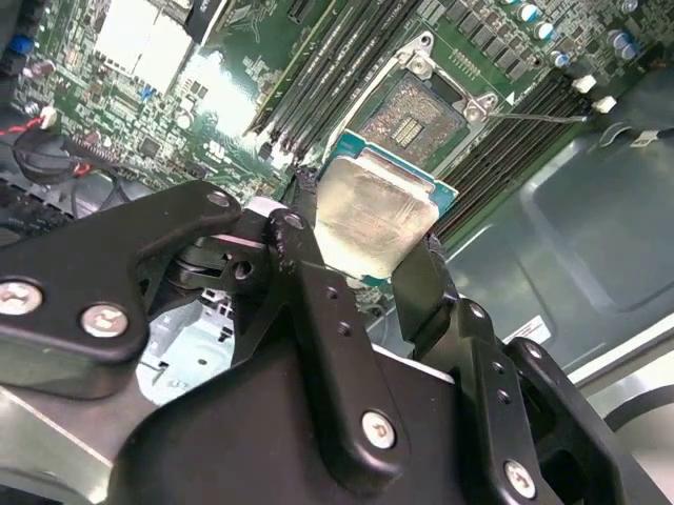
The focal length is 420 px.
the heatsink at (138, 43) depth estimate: 23.8 cm
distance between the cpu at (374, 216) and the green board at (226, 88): 16.7 cm
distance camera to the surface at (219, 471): 5.3 cm
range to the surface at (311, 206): 13.1 cm
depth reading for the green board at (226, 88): 25.9 cm
